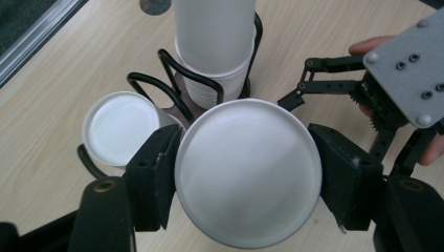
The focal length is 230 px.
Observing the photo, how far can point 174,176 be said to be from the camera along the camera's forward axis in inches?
3.49

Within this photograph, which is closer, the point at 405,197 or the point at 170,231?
the point at 405,197

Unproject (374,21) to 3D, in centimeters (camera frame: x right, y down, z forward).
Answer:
(24.4, -16.8, 36.2)

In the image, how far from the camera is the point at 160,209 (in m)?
0.07

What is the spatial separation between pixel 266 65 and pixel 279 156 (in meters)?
0.27

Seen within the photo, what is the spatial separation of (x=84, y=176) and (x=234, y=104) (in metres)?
0.28

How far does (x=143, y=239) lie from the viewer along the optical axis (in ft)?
0.90

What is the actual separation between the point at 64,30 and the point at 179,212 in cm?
31.4

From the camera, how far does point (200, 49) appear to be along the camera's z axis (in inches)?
7.05

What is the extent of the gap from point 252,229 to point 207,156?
0.03 metres

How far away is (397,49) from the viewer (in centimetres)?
13.3

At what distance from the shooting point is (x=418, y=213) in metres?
0.05

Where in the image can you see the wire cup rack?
(178, 92)

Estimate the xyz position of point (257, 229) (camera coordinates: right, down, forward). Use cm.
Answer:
(1.2, 3.6, 8.0)

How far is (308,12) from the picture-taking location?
14.13 inches

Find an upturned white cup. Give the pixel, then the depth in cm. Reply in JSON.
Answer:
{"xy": [248, 170], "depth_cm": 8.4}

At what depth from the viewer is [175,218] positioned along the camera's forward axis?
0.28m

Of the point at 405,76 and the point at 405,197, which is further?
the point at 405,76

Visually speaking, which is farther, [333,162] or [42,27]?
[42,27]
